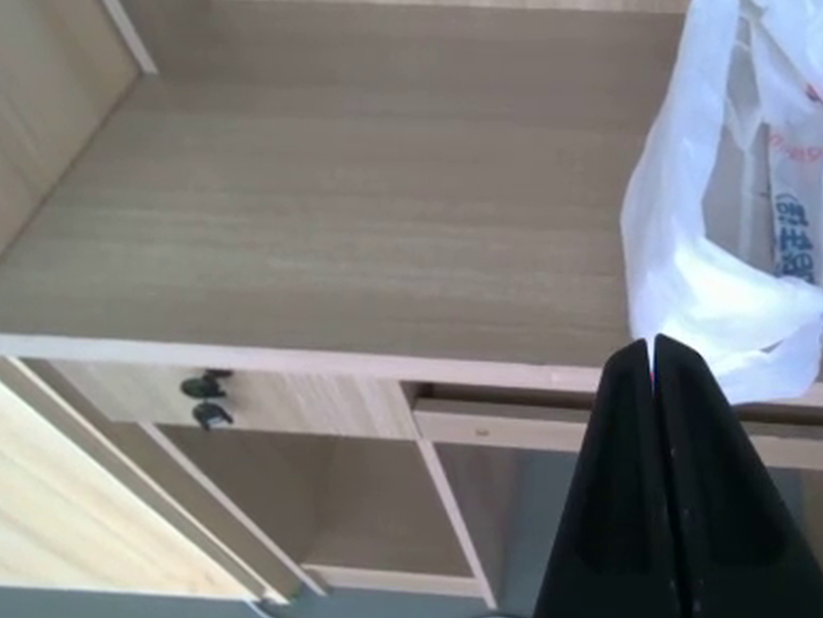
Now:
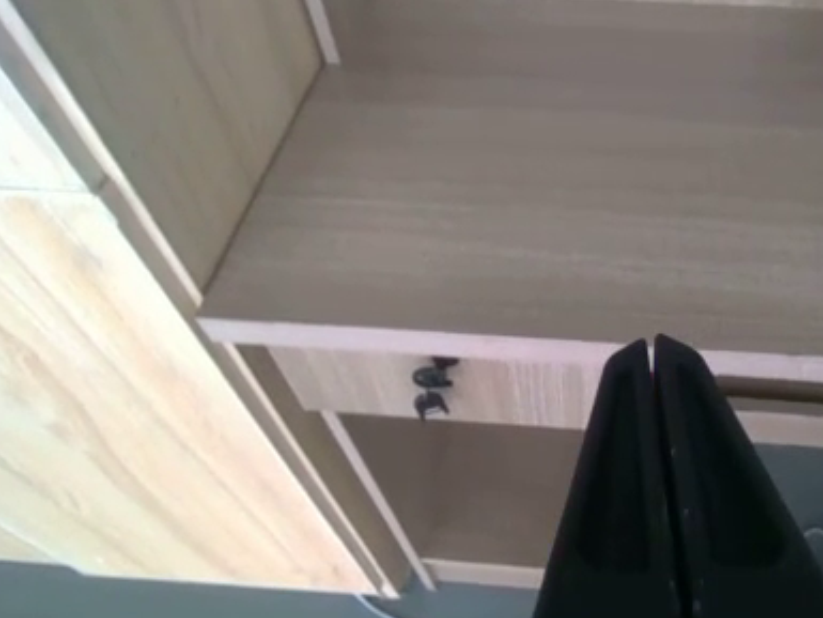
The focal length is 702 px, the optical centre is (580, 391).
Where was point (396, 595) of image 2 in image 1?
[285, 601]
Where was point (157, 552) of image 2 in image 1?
[25, 560]
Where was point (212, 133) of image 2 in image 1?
out of view
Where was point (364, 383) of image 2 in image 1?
[154, 395]
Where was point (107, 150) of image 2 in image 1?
out of view
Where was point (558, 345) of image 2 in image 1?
[307, 355]
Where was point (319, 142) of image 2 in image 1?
[118, 153]
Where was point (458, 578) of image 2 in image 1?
[350, 584]
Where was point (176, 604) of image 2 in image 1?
[68, 611]
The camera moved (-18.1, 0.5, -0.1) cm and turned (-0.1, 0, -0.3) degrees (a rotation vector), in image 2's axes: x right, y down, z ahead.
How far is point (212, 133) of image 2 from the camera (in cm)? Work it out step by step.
Match in image 1: out of view, so can't triangulate
Depth by eye ≈ 52.3 cm
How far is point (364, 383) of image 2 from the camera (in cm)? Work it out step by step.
Match in image 1: (154, 395)
Lens distortion: small
With the camera's turn undone = (154, 395) rotated by (0.1, 0, 0.3) degrees = (154, 392)
Disparity in x = 154 − 364 = -210 px
Pixels from centre = 154 − 580 = -426 px
Depth = (focal length × move right − pixels from centre × move ahead) ÷ disparity = (702 × (-18.1) − (-426) × (-0.1)) ÷ (-210) = (-12706.2 − 42.6) ÷ (-210) = -12748.8 ÷ (-210) = 60.7 cm
